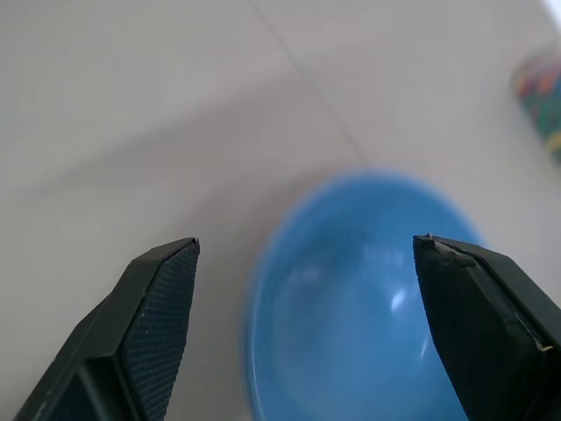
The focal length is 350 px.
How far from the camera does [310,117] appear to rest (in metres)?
0.233

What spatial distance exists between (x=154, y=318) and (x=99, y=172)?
0.385 ft

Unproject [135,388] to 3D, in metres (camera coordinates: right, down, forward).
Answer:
(-0.025, 0.032, 0.060)

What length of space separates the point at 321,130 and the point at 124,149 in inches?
4.94

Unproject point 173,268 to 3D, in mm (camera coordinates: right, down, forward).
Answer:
(-25, 14, 83)

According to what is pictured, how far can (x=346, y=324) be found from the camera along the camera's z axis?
18.9 centimetres

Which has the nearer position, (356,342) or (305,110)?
(356,342)

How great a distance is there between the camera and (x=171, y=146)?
18.2cm

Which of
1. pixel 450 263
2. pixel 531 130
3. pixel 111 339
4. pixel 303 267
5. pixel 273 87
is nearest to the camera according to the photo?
pixel 111 339

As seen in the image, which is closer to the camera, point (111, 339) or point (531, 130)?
point (111, 339)

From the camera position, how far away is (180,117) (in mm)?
189

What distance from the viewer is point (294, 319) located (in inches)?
6.84

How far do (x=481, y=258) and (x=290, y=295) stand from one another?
4.46 inches

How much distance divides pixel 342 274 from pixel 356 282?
1.0 cm

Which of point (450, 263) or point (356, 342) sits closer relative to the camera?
point (450, 263)

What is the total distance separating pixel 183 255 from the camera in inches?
3.54

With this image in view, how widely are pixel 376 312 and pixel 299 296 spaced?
51 mm

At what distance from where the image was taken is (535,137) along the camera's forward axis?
1.257ft

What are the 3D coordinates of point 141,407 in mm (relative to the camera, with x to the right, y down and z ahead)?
(-24, 36, 62)

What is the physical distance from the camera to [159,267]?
0.076m

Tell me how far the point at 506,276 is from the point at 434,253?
0.83 inches

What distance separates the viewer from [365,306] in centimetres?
19.6

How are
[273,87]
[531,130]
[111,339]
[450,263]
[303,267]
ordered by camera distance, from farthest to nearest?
[531,130] → [273,87] → [303,267] → [450,263] → [111,339]
